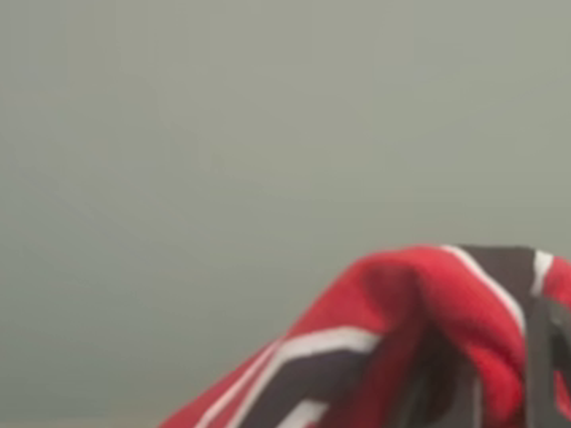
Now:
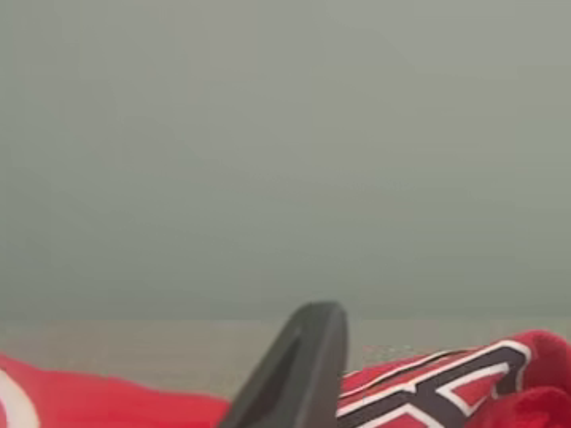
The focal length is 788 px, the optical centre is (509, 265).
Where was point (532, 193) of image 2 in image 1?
out of view
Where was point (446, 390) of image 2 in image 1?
moved
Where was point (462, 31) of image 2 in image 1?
[564, 79]
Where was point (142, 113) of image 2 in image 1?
[228, 169]
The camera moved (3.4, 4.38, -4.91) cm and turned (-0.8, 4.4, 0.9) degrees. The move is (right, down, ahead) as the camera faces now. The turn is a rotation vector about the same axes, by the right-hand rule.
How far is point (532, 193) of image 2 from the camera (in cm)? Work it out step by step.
In image 1: out of view, so can't triangulate
Estimated depth ~ 76.3 cm
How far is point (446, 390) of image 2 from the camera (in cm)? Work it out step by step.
In image 1: it moved, so can't triangulate
Estimated depth ~ 19.3 cm
